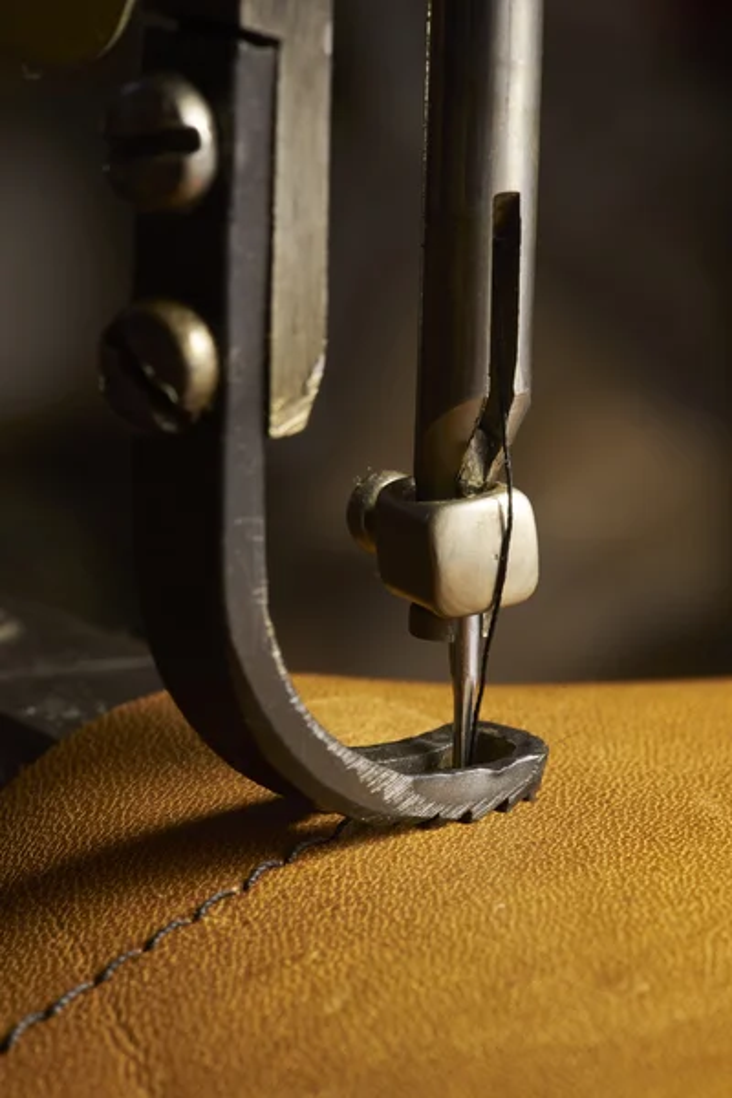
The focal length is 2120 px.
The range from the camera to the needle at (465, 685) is 13 centimetres.
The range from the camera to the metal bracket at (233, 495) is 11 centimetres.
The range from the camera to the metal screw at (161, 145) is 11 centimetres.
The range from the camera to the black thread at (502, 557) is 13 centimetres.
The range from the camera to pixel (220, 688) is 12 centimetres.
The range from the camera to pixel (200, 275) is 11 centimetres.
